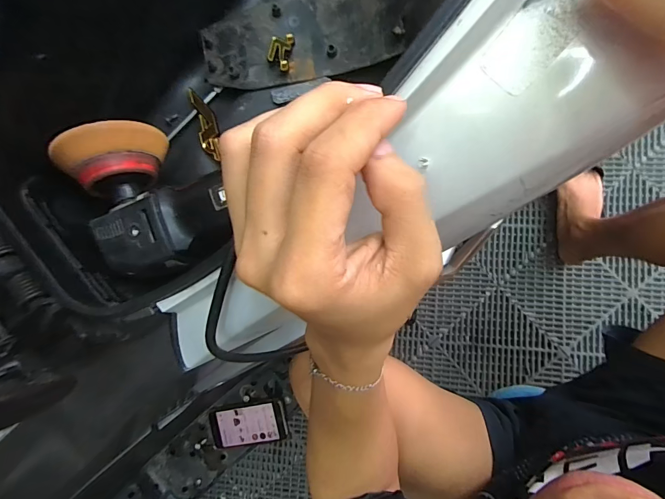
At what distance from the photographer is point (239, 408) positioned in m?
0.597

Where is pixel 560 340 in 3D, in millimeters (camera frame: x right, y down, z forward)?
(513, 206, 798)

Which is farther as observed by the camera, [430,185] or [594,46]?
[430,185]

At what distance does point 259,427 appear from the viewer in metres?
0.590

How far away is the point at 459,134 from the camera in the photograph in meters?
0.168

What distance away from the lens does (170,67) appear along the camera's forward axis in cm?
41.7

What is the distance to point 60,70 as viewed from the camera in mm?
333

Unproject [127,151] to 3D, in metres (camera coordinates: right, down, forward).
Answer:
(-0.184, -0.087, 0.345)

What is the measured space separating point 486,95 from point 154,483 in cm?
74.6

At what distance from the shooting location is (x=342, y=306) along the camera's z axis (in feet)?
0.472

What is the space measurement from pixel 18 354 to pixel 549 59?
39.3 centimetres

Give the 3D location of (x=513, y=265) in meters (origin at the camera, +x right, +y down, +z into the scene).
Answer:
(0.420, 0.040, 0.834)

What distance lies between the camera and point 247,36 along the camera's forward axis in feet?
1.258

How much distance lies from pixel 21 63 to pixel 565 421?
71.2cm

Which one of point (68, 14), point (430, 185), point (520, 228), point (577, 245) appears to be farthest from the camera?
point (520, 228)

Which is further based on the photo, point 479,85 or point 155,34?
point 155,34

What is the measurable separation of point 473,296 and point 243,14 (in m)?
0.706

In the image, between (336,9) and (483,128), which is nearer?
(483,128)

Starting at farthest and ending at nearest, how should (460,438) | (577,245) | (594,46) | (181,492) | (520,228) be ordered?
(520,228) → (577,245) → (181,492) → (460,438) → (594,46)

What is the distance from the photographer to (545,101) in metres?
0.152

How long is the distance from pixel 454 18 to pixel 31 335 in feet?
1.123

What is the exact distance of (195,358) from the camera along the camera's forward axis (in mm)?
314
